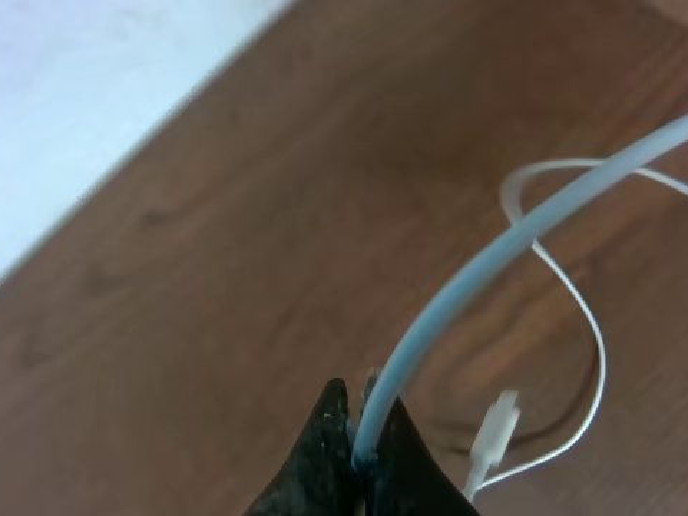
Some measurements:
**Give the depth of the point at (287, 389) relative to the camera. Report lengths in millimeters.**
332 millimeters

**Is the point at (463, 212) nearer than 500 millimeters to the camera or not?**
yes

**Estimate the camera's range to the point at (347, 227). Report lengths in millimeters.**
347 millimeters

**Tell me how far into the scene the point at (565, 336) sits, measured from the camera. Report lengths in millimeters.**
283 millimeters

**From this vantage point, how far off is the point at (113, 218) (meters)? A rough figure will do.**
0.42 meters

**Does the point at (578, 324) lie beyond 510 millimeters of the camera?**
no

